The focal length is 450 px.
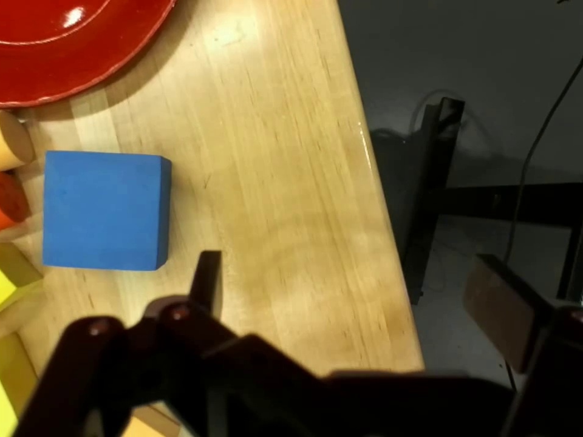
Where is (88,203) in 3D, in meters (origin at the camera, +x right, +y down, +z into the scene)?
(-0.131, -0.010, 0.281)

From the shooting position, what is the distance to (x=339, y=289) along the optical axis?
0.34 meters

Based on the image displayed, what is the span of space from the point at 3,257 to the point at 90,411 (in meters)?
0.27

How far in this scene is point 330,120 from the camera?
33.8 centimetres

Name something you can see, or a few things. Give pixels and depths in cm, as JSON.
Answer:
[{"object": "solid block", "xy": [102, 209], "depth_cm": 28.2}, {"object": "plate", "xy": [23, 75], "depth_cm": 30.0}]

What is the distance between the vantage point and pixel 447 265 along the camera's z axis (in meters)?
1.40

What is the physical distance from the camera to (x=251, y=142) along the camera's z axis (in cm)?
33.1

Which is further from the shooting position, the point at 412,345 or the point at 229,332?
the point at 412,345

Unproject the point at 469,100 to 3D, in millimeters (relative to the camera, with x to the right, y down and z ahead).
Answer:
(573, -381, 1478)

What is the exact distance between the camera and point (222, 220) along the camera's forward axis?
12.93 inches

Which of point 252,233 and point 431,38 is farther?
point 431,38

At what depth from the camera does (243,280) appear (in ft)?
1.08

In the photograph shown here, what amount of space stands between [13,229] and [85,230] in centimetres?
8.0

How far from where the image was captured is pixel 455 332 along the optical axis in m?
1.41

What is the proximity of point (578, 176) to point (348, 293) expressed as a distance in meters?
1.47

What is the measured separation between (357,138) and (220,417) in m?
0.27

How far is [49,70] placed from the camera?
30.2cm

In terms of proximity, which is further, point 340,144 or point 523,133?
point 523,133
